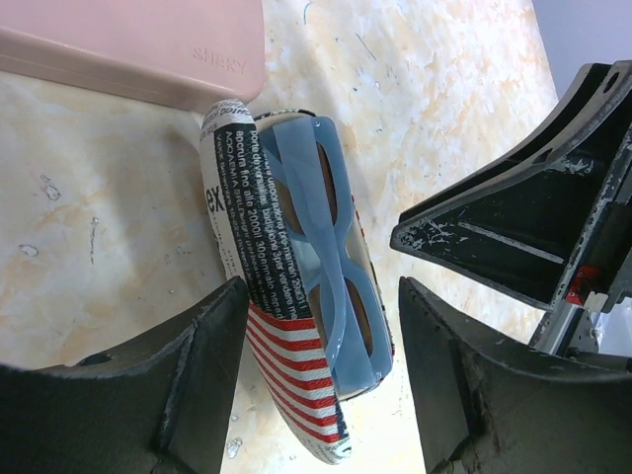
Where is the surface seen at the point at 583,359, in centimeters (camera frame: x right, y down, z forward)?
(30.2, 14.1, 43.9)

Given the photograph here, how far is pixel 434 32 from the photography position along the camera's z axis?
0.344 metres

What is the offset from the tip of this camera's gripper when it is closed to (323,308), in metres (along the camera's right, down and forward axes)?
(0.000, 0.016, 0.040)

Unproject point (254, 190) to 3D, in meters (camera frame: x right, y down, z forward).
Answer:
(-0.024, -0.017, 0.139)

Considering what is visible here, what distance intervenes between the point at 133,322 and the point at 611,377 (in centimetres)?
17.1

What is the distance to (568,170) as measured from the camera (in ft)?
0.491

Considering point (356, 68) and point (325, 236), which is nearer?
point (325, 236)

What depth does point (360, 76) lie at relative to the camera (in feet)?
0.905

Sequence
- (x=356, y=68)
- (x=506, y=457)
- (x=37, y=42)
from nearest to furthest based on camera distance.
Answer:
(x=506, y=457)
(x=37, y=42)
(x=356, y=68)

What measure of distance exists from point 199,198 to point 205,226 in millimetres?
14

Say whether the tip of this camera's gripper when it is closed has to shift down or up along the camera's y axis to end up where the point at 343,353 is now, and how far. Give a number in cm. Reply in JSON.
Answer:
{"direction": "down", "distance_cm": 3.9}

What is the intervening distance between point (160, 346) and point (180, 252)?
10.7 centimetres

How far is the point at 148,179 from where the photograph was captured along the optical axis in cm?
17.7

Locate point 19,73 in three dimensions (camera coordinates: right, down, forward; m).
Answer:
(-0.116, -0.063, 0.147)

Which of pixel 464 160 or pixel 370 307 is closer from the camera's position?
pixel 370 307

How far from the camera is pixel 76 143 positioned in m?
0.160

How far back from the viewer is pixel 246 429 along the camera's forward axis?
19.7cm

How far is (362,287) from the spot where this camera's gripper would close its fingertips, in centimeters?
5.4

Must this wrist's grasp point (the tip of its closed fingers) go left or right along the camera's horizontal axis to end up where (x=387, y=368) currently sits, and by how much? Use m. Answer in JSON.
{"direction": "right", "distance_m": 0.035}

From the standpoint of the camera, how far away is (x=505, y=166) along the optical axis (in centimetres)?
19.0

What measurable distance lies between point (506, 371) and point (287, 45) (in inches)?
9.00

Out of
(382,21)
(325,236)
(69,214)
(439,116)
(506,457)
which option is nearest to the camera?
(506,457)

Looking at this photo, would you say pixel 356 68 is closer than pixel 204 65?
No

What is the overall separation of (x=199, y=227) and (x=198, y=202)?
0.012 m

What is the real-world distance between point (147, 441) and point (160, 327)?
3.4cm

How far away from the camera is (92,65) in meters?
0.144

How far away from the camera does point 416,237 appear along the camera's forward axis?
0.191 metres
